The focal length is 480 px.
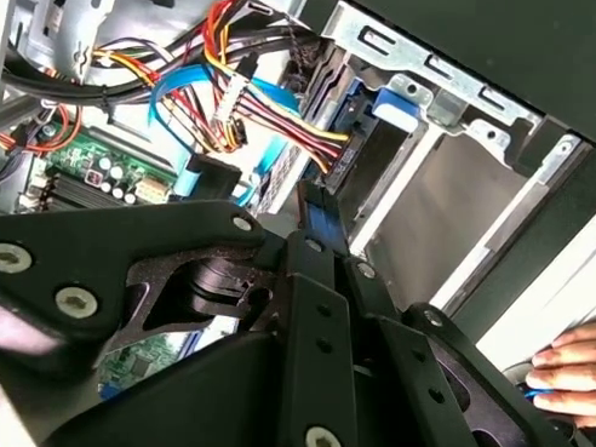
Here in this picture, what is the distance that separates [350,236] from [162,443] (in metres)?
0.154

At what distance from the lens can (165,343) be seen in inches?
16.02

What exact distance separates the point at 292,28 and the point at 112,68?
13.3 cm

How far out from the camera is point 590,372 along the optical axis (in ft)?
1.297

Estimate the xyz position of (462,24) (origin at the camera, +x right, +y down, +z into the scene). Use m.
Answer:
(0.051, -0.061, 0.152)

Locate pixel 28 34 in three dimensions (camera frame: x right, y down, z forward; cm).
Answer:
(-14.5, -10.2, 25.6)

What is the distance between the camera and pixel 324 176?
0.190 metres

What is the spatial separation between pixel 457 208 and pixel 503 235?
76 millimetres

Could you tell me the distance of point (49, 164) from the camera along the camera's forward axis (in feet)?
1.089

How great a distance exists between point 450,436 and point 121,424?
5.1 centimetres

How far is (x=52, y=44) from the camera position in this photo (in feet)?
0.845

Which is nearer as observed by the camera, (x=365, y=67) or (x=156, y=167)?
(x=365, y=67)

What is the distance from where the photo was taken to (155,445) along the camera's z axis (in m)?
0.060

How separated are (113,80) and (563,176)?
27.3 centimetres

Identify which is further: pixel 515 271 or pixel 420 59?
pixel 515 271

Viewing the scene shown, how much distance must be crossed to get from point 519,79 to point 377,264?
0.193 metres

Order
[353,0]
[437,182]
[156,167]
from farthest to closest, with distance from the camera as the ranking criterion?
1. [156,167]
2. [437,182]
3. [353,0]

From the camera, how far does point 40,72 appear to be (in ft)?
0.823

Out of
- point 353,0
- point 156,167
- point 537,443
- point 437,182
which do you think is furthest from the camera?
point 156,167

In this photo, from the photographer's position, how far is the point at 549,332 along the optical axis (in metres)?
0.427

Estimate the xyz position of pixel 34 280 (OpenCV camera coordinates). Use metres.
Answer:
(-0.039, 0.008, 0.068)

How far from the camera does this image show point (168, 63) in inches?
10.52

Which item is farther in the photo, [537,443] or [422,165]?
[422,165]
